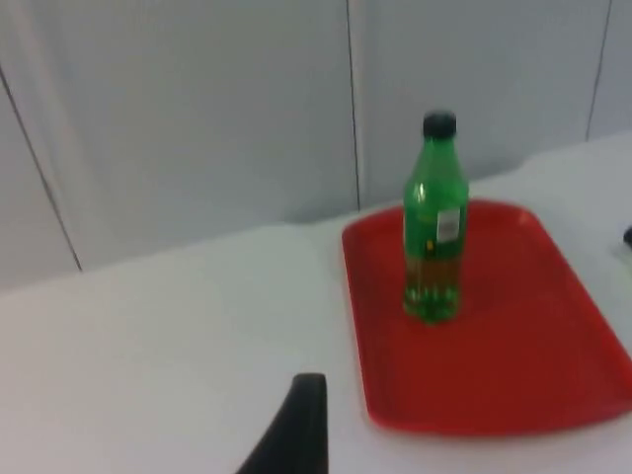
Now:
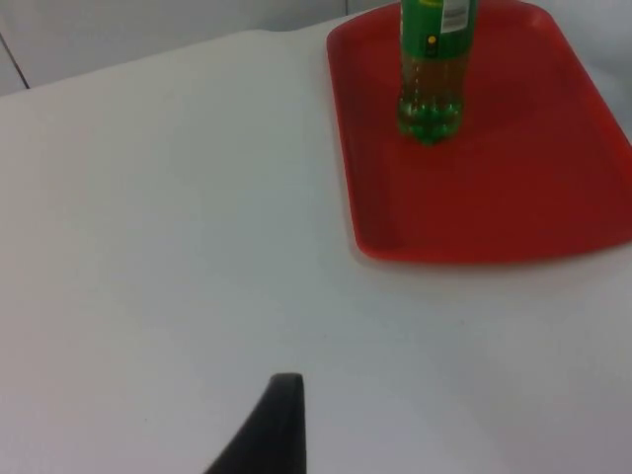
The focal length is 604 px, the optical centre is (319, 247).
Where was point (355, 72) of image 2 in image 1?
[366, 260]
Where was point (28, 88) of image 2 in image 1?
[81, 271]
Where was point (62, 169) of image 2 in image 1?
[108, 343]
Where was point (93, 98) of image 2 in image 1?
[139, 279]
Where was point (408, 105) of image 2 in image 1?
[412, 291]
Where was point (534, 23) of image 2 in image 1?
[521, 221]
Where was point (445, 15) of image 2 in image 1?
[440, 227]
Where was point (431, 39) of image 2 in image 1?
[429, 243]
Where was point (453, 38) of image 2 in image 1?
[447, 244]
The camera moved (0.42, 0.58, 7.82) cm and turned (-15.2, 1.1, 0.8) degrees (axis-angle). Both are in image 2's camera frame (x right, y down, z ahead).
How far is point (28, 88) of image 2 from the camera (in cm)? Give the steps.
In image 1: (81, 271)
Lens distortion: small
With the camera's turn undone = (81, 271) rotated by (15.2, -1.1, -0.8) degrees = (61, 112)
Parallax in x = 61 − 28 = 33 px
Pixels from centre = 61 − 319 = -258 px
Depth = (focal length × move right − pixels from centre × move ahead) ÷ parallax = (604 × 0.42 − (-258) × 7.82) ÷ 33 = (253.68 − (-2017.56)) ÷ 33 = 2271.24 ÷ 33 = 68.8 cm
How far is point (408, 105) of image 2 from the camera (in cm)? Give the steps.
In image 1: (412, 291)
Lens distortion: small
With the camera's turn undone = (412, 291) rotated by (15.2, -1.1, -0.8) degrees = (401, 128)
Parallax in y = 128 − 105 = 23 px
Pixels from centre = 128 − 247 = -119 px
Depth = (focal length × move down − pixels from centre × move ahead) ÷ parallax = (604 × 0.58 − (-119) × 7.82) ÷ 23 = (350.32 − (-930.58)) ÷ 23 = 1280.9 ÷ 23 = 55.7 cm
